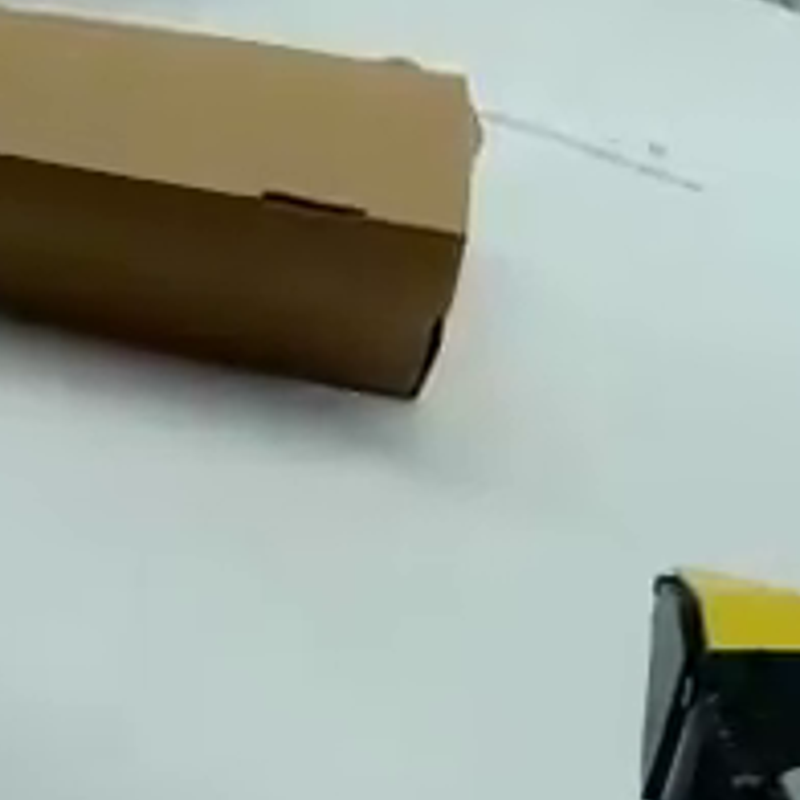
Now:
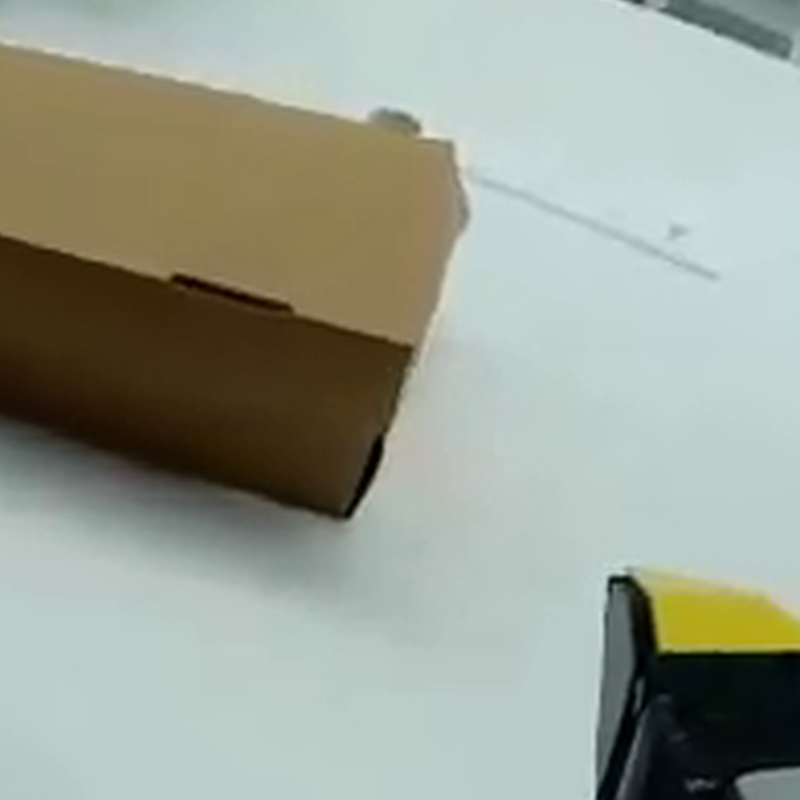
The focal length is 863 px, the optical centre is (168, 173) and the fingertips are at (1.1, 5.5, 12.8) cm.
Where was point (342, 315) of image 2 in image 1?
[409, 215]
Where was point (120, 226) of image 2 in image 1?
[198, 159]
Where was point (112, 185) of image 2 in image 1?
[188, 126]
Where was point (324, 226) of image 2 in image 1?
[369, 149]
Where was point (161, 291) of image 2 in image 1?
[247, 210]
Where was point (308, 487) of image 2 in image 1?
[375, 373]
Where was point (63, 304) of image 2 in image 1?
[157, 229]
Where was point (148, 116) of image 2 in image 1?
[200, 68]
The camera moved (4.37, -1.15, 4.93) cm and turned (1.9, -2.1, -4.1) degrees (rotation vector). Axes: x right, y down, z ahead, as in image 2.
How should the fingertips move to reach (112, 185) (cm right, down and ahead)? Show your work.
Match in image 1: (188, 126)
Lens distortion: small
With the camera's turn undone = (188, 126) rotated by (-1.9, 2.1, 4.1) degrees = (222, 157)
Parallax in x = 222 − 112 = 110 px
Pixels from centre = 222 − 168 = 54 px
Depth = (focal length × move right − pixels from centre × move ahead) / parallax = (863 × 4.37 − 54 × 4.93) / 110 = (3771.31 − 266.22) / 110 = 3505.09 / 110 = 31.9 cm
Right of the camera = (x − centre x) × depth / focal length = (112 − 168) × 31.9 / 863 = -2.1 cm
Down from the camera = (y − centre y) × depth / focal length = (185 − 173) × 31.9 / 863 = 0.4 cm
From the fingertips = (right, down, depth) − fingertips = (-2.1, 0.4, 31.9) − (1.1, 5.5, 12.8) = (-3.2, -5.1, 19.1) cm
Between the fingers? no
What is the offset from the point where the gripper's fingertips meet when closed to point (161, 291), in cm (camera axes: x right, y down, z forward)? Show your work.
Match in image 1: (247, 210)
Lens distortion: small
With the camera's turn undone = (247, 210) rotated by (-1.9, 2.1, 4.1) degrees = (275, 246)
Parallax in x = 275 − 161 = 114 px
Pixels from centre = 275 − 168 = 107 px
Depth = (focal length × move right − pixels from centre × move ahead) / parallax = (863 × 4.37 − 107 × 4.93) / 114 = (3771.31 − 527.51) / 114 = 3243.8 / 114 = 28.5 cm
Right of the camera = (x − centre x) × depth / focal length = (161 − 168) × 28.5 / 863 = -0.2 cm
Down from the camera = (y − centre y) × depth / focal length = (291 − 173) × 28.5 / 863 = 3.9 cm
From the fingertips = (right, down, depth) − fingertips = (-0.2, 3.9, 28.5) − (1.1, 5.5, 12.8) = (-1.3, -1.6, 15.7) cm
Between the fingers? no
